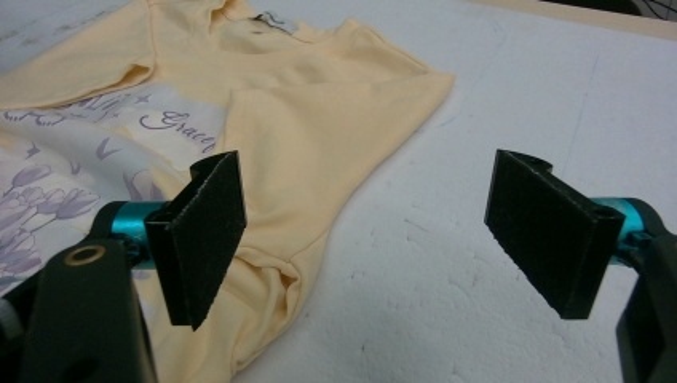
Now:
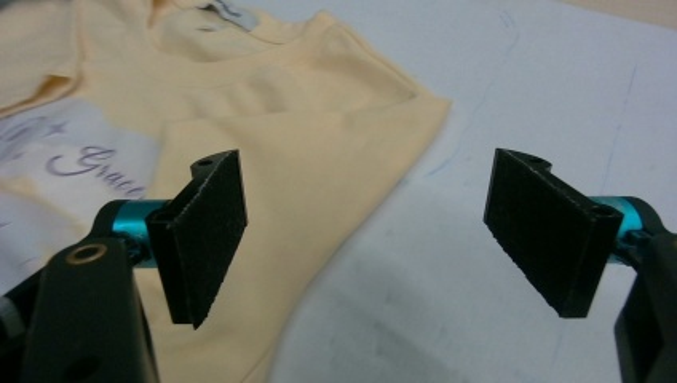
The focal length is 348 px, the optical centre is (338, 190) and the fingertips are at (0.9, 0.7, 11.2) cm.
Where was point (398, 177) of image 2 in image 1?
[416, 126]
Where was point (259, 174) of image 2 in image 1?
[307, 123]
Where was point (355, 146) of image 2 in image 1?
[382, 103]
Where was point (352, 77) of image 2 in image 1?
[376, 61]
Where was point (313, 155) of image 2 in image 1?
[349, 109]
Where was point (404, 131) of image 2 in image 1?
[420, 94]
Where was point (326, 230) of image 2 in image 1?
[363, 156]
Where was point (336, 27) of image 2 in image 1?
[362, 28]
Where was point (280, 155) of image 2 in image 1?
[322, 110]
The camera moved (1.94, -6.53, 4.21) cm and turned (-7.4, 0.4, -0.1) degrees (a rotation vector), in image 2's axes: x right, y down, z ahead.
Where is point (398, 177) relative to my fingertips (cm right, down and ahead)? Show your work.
In image 1: (416, 126)
Lens distortion: small
Corrected for the turn = (416, 126) rotated by (7.4, -0.4, 0.1) degrees = (416, 78)
Shift in y = 78 - 177 = -99 px
Pixels from centre = 78 - 190 = -112 px
Depth = (focal length · move down - pixels from centre · move ahead) / shift = (348 · (-6.53) - (-112) · 4.21) / (-99) = (-2272.44 - (-471.52)) / (-99) = -1800.92 / (-99) = 18.2 cm
Right of the camera = (x - centre x) · depth / focal length = (398 - 338) · 18.2 / 348 = 3.1 cm
Down from the camera = (y - centre y) · depth / focal length = (177 - 190) · 18.2 / 348 = -0.7 cm
From the fingertips = (right, down, depth) - fingertips = (3.1, -0.7, 18.2) - (0.9, 0.7, 11.2) = (2.2, -1.4, 7.0) cm
Would closing now pinch that exact spot? no
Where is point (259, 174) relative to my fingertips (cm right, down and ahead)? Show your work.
In image 1: (307, 123)
Lens distortion: small
Corrected for the turn = (307, 123) rotated by (7.4, -0.4, 0.1) degrees = (304, 75)
Shift in y = 75 - 174 = -99 px
Pixels from centre = 75 - 190 = -115 px
Depth = (focal length · move down - pixels from centre · move ahead) / shift = (348 · (-6.53) - (-115) · 4.21) / (-99) = (-2272.44 - (-484.15)) / (-99) = -1788.29 / (-99) = 18.1 cm
Right of the camera = (x - centre x) · depth / focal length = (259 - 338) · 18.1 / 348 = -4.1 cm
Down from the camera = (y - centre y) · depth / focal length = (174 - 190) · 18.1 / 348 = -0.8 cm
From the fingertips = (right, down, depth) - fingertips = (-4.1, -0.8, 18.1) - (0.9, 0.7, 11.2) = (-5.0, -1.5, 6.9) cm
Would closing now pinch that exact spot? no
